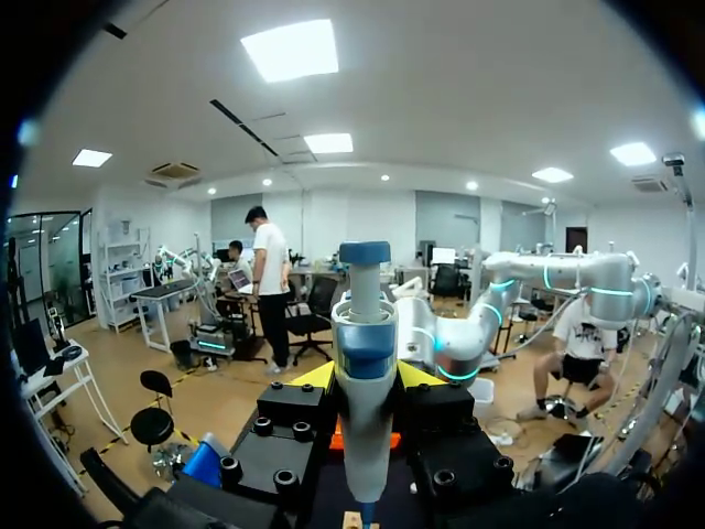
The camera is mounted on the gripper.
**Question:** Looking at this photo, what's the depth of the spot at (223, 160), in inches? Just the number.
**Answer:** 111.0

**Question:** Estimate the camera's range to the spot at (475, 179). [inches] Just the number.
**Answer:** 148.9

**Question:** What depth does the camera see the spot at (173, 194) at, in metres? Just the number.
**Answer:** 3.548

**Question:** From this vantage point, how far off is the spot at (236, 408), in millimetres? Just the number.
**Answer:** 1490

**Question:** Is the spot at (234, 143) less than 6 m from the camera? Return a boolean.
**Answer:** True

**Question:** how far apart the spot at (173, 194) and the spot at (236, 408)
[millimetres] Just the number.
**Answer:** 4614

